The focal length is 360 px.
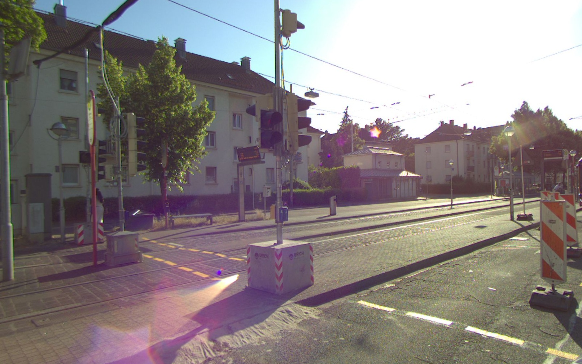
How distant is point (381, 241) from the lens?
30.2ft

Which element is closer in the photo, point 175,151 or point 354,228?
point 354,228

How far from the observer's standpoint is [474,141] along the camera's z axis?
71883mm

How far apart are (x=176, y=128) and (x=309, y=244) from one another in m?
9.04

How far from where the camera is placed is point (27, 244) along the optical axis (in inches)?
419

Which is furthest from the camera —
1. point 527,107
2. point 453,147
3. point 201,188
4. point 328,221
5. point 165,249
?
point 453,147

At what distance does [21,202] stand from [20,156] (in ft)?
38.2

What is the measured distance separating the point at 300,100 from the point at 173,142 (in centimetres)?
1108

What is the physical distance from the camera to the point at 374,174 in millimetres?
39773

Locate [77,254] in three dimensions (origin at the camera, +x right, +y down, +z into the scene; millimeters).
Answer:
(-5555, 1817, 9394)

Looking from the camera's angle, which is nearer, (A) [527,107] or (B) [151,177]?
(B) [151,177]

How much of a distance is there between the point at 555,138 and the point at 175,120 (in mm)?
62428

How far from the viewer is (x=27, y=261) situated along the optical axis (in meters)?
8.51

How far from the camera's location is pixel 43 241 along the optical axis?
436 inches

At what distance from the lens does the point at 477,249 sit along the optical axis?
8310 mm

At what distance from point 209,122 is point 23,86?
14667 mm

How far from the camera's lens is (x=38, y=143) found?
2183 cm

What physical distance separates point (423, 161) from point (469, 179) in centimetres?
1447

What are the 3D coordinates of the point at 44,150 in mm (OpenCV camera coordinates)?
(-15023, -1820, 22040)

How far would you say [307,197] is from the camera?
103ft

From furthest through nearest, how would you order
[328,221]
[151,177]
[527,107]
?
1. [527,107]
2. [328,221]
3. [151,177]

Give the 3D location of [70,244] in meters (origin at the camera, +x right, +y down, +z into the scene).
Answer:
(-6.75, 1.84, 11.05)

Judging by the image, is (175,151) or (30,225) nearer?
(30,225)
